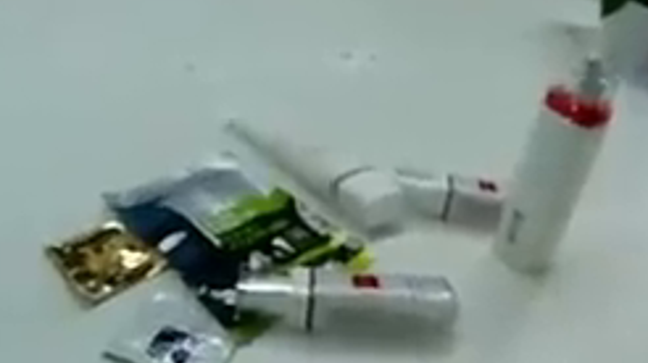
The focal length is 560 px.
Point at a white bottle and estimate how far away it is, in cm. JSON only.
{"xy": [570, 132], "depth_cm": 32.7}
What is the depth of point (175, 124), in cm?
46.1
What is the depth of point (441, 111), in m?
0.588
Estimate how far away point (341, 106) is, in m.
0.553
